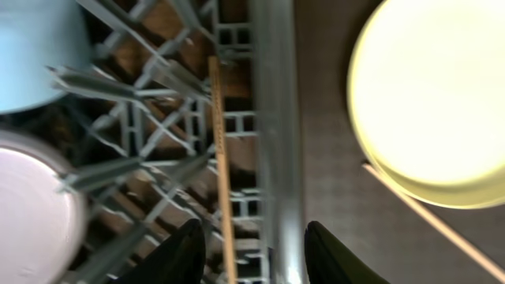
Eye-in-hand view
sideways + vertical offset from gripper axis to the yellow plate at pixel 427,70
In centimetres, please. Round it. right 14 centimetres, up 3 centimetres
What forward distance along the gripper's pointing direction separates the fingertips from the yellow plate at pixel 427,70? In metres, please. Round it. 0.14 metres
